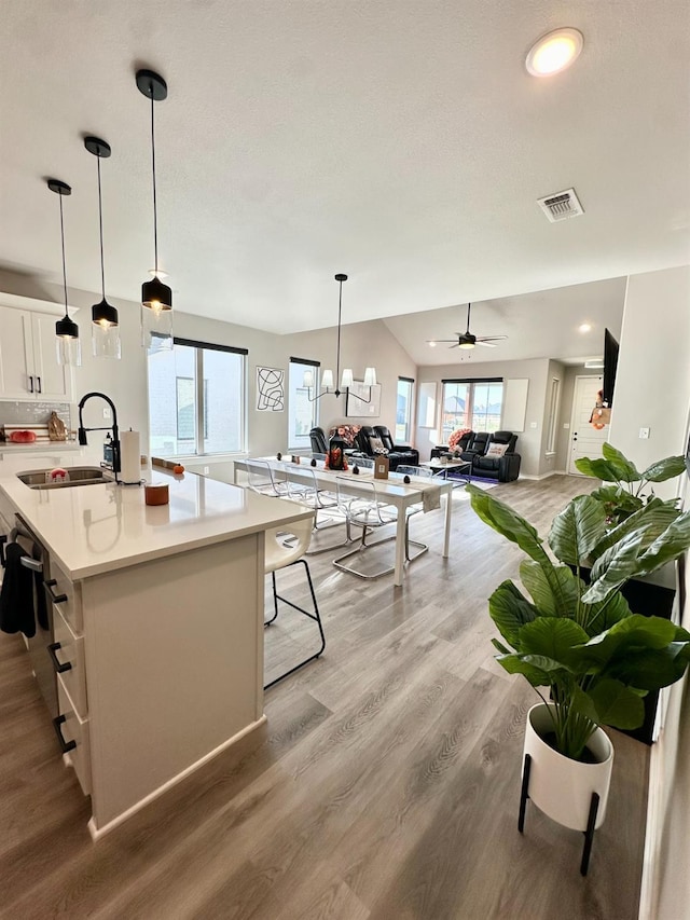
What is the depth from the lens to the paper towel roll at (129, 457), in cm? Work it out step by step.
Edge pixels: (130, 429), (130, 484)
Actual size across the line of sight ≈ 29.7 cm
Size in the image = 484 − 429 = 55 px
Focal length ≈ 380 px
Distance = focal length × actual size ÷ size in the image = 380 × 29.7 ÷ 55 = 205.2 cm
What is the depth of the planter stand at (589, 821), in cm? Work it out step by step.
Edge pixels: (526, 754), (584, 876)
Actual size across the line of sight ≈ 41.4 cm
Size in the image = √((584 − 526)² + (876 − 754)²) = 135 px
Distance = focal length × actual size ÷ size in the image = 380 × 41.4 ÷ 135 = 116.5 cm
